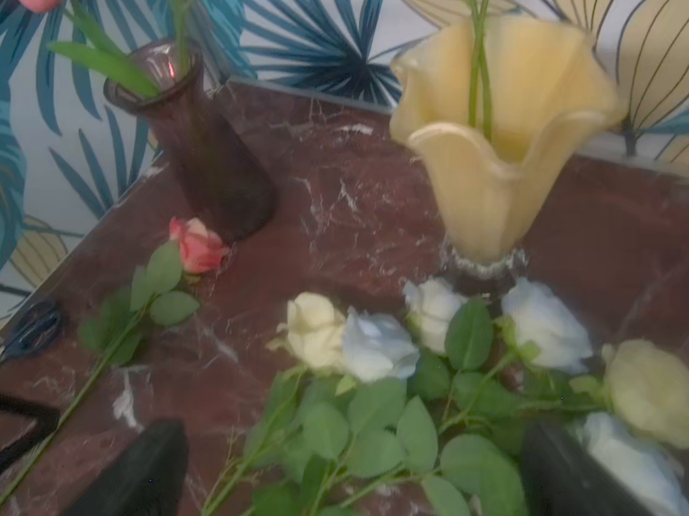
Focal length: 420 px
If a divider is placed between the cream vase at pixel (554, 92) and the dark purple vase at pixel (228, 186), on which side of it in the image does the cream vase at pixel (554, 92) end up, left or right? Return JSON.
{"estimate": "right"}
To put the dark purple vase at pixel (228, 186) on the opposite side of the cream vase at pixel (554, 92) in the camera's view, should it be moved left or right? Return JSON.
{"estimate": "right"}
